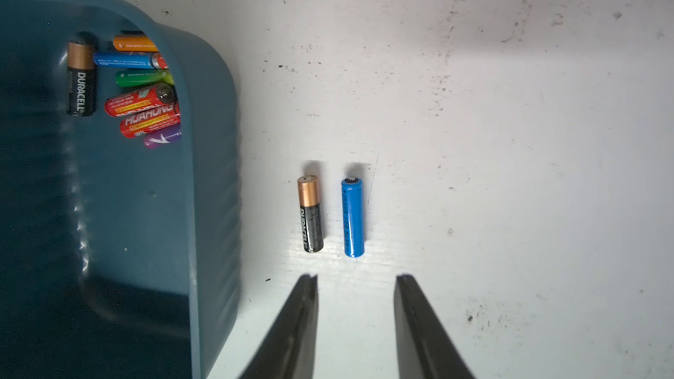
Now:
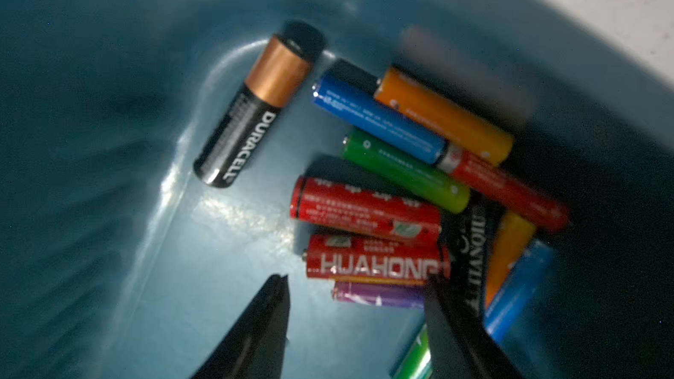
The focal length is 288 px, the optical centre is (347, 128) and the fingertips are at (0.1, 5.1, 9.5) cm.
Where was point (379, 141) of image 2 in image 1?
[128, 69]
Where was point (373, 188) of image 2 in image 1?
[133, 89]
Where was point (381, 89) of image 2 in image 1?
[115, 45]
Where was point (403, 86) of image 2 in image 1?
[121, 38]
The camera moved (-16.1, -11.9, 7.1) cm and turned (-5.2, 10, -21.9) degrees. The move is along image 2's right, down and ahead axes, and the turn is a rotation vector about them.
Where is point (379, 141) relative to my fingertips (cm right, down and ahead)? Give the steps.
Same point in image 1: (128, 69)
Lens distortion: small
Corrected for the turn = (128, 69) rotated by (5.2, -10, 21.9) degrees = (80, -76)
Shift in x = 80 - 379 = -299 px
Pixels from centre = 80 - 347 = -267 px
Depth = (focal length × move right - pixels from centre × move ahead) / shift = (288 × (-16.1) - (-267) × 7.1) / (-299) = (-4636.8 - (-1895.7)) / (-299) = -2741.1 / (-299) = 9.2 cm
Right of the camera = (x - centre x) × depth / focal length = (379 - 347) × 9.2 / 288 = 1.0 cm
Down from the camera = (y - centre y) × depth / focal length = (141 - 128) × 9.2 / 288 = 0.4 cm
Offset = (right, down, depth) - fingertips = (1.0, 0.4, 9.2) - (0.1, 5.1, 9.5) = (0.9, -4.7, -0.3) cm
Between the fingers? no
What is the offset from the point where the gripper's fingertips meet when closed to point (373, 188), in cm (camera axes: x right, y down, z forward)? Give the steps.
Same point in image 1: (133, 89)
Lens distortion: small
Corrected for the turn = (133, 89) rotated by (5.2, -10, 21.9) degrees = (78, -50)
Shift in x = 78 - 373 = -295 px
Pixels from centre = 78 - 347 = -269 px
Depth = (focal length × move right - pixels from centre × move ahead) / shift = (288 × (-16.1) - (-269) × 7.1) / (-295) = (-4636.8 - (-1909.9)) / (-295) = -2726.9 / (-295) = 9.2 cm
Right of the camera = (x - centre x) × depth / focal length = (373 - 347) × 9.2 / 288 = 0.8 cm
Down from the camera = (y - centre y) × depth / focal length = (188 - 128) × 9.2 / 288 = 1.9 cm
Offset = (right, down, depth) - fingertips = (0.8, 1.9, 9.2) - (0.1, 5.1, 9.5) = (0.7, -3.2, -0.3) cm
Between the fingers? no
